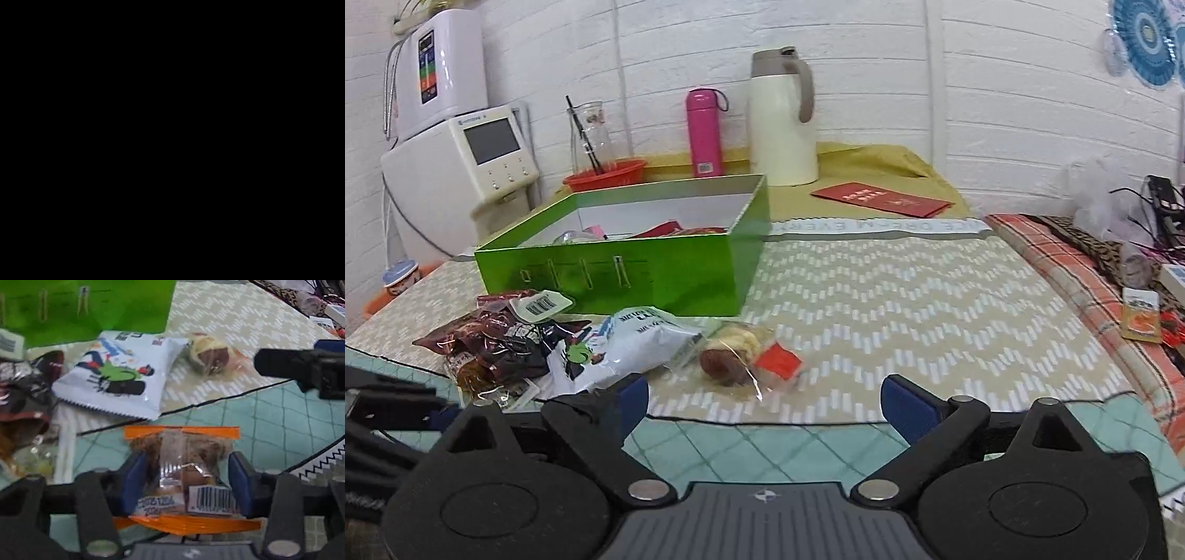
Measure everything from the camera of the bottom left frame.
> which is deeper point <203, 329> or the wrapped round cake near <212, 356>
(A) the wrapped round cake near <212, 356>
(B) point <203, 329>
B
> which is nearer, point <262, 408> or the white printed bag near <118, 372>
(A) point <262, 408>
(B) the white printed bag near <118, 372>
B
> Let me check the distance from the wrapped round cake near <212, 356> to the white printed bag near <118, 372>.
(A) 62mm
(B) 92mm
B
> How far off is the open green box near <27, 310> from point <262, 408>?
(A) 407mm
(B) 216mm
B
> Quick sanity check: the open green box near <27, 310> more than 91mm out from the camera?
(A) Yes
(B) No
A
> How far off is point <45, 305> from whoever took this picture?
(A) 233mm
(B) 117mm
A
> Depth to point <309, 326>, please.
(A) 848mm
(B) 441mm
B
